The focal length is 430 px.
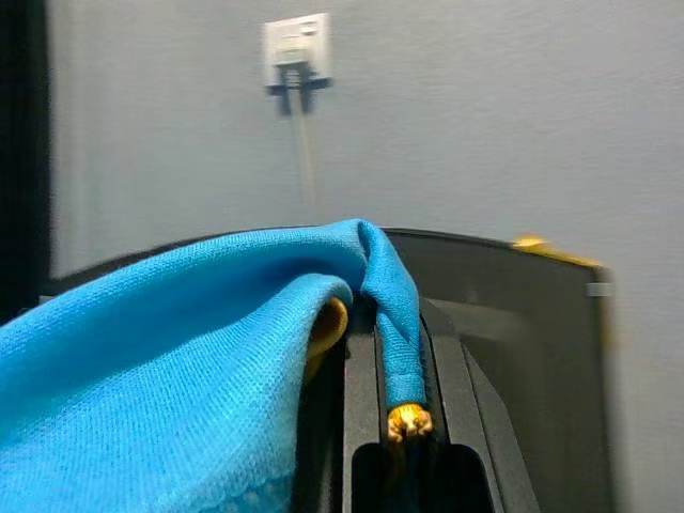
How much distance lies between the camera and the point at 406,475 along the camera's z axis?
7.1cm

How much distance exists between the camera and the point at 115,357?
0.246ft

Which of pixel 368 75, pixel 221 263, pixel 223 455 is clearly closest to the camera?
pixel 223 455

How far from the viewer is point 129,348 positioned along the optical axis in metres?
0.076

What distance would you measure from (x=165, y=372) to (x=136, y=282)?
0.054ft

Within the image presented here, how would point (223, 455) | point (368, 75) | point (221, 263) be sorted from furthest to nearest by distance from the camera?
1. point (368, 75)
2. point (221, 263)
3. point (223, 455)

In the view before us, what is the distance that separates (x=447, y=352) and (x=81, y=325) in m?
0.063

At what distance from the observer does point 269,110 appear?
53.6 centimetres

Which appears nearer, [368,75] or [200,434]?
[200,434]

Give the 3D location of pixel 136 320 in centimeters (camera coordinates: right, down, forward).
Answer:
(-3.6, 1.2, 7.6)

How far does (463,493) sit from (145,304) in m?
0.061

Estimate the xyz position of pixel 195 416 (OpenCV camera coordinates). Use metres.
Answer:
(-0.022, 0.025, 0.064)

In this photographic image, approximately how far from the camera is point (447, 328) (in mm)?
84

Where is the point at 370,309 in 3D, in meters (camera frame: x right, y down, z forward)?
(0.006, 0.012, 0.087)

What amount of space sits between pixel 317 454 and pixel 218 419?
0.052 feet

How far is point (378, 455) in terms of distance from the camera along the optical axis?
0.213 ft

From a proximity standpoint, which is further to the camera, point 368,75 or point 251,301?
point 368,75

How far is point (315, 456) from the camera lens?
6.5 cm

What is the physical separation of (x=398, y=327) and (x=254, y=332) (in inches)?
1.03

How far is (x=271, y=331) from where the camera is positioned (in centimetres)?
7.2

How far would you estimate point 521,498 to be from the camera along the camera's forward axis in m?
0.059

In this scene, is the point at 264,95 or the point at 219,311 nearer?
the point at 219,311
